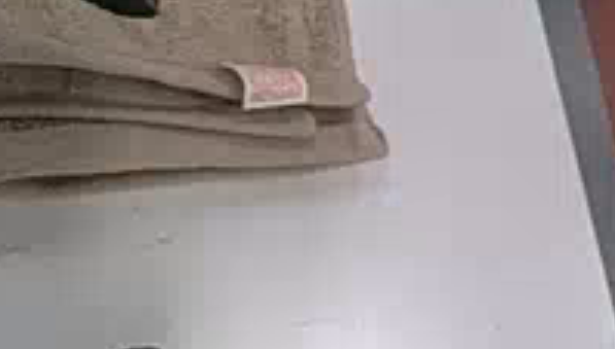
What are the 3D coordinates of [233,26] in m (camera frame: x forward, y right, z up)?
(0.280, -0.029, 0.060)

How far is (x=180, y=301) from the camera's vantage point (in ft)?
0.825

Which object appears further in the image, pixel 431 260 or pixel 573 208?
pixel 573 208

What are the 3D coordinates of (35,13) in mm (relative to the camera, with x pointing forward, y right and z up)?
(241, -88, 53)

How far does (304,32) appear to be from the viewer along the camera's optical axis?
0.294 m

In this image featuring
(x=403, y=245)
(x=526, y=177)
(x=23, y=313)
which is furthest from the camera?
(x=526, y=177)

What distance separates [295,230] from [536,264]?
152 millimetres

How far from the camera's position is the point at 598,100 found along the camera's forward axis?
1992mm

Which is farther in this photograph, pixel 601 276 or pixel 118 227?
pixel 601 276

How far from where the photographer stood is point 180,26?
0.269 m

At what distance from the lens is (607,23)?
2.141 meters

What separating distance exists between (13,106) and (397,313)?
6.71 inches

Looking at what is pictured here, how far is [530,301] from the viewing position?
0.347m

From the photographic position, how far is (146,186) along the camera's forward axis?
25.8 cm

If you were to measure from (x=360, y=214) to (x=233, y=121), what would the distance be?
79 millimetres

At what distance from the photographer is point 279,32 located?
0.289m

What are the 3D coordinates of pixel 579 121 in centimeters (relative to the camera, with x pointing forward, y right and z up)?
(191.4, 81.5, 15.9)

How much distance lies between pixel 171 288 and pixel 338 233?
76 millimetres

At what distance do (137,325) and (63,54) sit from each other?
0.305ft

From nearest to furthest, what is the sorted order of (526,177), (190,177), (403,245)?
1. (190,177)
2. (403,245)
3. (526,177)

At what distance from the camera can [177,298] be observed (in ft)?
0.825

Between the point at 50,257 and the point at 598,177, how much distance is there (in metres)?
1.907
